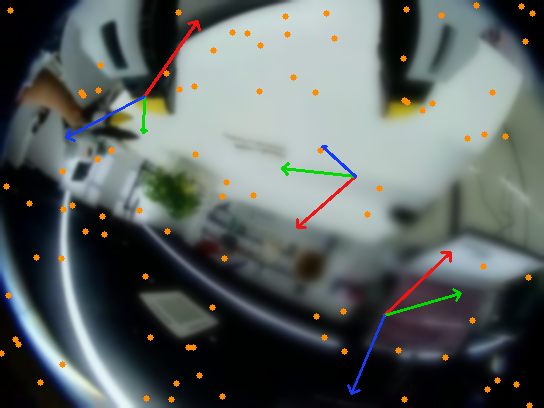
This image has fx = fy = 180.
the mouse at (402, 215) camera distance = 412 mm
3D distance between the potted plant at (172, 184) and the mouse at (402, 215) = 997 mm
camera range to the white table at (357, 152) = 309 mm
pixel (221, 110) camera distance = 351 mm
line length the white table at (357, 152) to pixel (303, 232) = 1202 mm
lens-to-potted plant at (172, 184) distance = 836 mm
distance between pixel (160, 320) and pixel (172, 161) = 2203 mm
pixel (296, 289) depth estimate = 2433 mm
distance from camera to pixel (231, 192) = 1262 mm
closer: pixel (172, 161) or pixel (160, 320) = pixel (172, 161)
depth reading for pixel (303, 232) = 1447 mm
